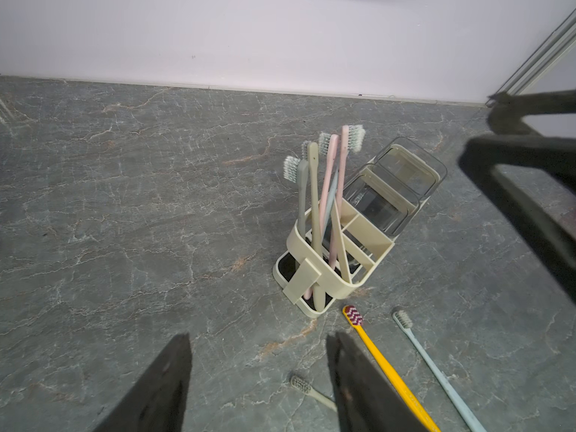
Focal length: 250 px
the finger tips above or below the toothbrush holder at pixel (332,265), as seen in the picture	Below
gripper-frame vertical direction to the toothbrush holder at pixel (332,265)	Down
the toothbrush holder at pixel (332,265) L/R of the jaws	Right
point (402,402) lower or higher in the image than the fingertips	Lower
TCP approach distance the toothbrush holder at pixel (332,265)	132 mm
